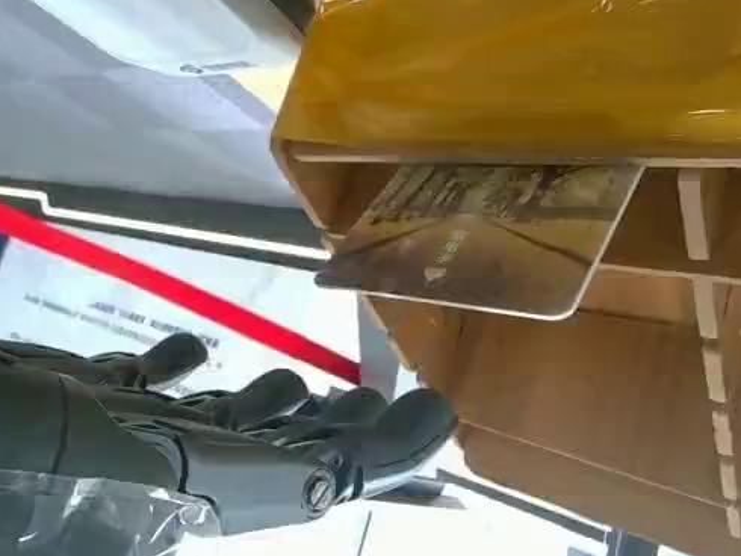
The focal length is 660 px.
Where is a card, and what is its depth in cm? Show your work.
Location: (483, 239)
Edge pixels: (336, 241), (608, 241)
Apparent span = 608 - 336 = 272 px
Physical span ≈ 5.5 cm
Depth = focal length * physical span / apparent span = 660 * 5.5 / 272 = 13.3 cm
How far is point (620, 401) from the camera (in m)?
0.218
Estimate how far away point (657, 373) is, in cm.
21.5
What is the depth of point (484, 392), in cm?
24.7
